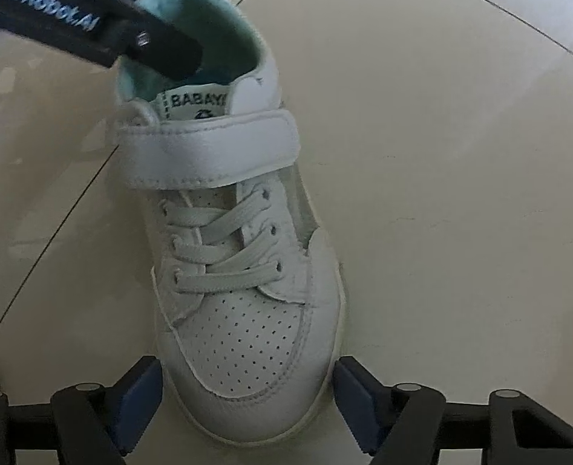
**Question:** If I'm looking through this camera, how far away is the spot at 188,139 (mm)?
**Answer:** 144 millimeters

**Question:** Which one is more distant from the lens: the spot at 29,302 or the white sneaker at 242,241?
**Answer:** The spot at 29,302

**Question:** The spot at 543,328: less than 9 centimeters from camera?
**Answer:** No

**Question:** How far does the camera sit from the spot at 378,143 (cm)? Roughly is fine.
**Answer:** 23 centimeters

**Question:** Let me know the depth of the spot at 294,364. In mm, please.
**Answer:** 155 millimeters

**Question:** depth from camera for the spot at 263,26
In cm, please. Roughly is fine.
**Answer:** 26 centimeters

